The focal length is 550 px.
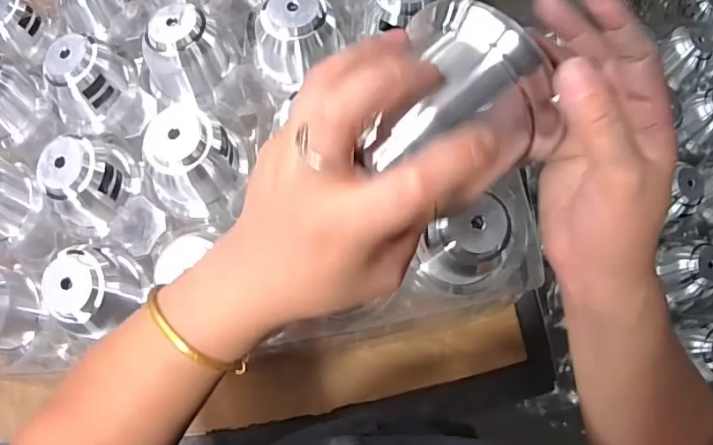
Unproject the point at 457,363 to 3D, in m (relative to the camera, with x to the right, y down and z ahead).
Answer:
(0.101, 0.145, 0.538)

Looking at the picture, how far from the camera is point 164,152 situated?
42.0 cm

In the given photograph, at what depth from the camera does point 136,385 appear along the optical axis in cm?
25.7

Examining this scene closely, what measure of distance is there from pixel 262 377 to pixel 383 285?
0.319m

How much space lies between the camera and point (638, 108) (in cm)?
21.7

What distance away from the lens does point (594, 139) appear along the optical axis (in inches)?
7.81

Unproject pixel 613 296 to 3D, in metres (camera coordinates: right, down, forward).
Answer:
(0.118, 0.036, 0.231)

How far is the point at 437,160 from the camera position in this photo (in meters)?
0.184

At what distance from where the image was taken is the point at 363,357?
533 mm

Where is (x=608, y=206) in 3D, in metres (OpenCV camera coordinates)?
(0.103, -0.005, 0.207)

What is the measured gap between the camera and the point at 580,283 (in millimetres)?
242

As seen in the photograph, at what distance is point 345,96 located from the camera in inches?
7.16

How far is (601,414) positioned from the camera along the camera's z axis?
0.287 m
